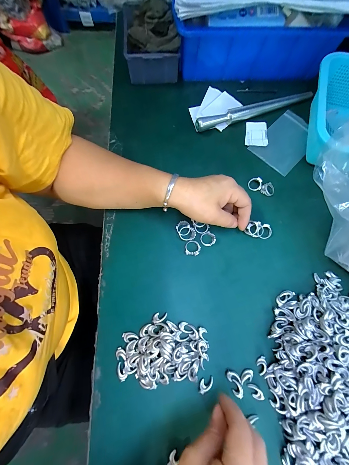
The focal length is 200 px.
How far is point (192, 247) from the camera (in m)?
0.286
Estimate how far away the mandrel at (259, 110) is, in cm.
35.9
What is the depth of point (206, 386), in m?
0.238
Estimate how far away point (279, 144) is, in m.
0.350
